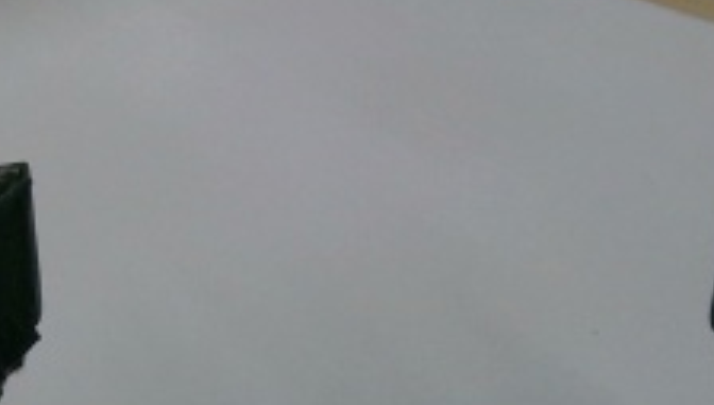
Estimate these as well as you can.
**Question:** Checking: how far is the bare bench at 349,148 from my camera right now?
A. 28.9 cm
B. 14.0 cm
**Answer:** A. 28.9 cm

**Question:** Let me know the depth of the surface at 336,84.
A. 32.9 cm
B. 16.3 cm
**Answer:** A. 32.9 cm

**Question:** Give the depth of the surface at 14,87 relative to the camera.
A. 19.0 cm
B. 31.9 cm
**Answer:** B. 31.9 cm

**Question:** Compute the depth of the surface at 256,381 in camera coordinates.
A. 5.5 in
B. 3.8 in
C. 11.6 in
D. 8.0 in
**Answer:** D. 8.0 in

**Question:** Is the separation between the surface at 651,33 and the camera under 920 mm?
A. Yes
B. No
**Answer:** A. Yes

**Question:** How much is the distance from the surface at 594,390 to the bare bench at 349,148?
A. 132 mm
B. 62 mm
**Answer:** A. 132 mm

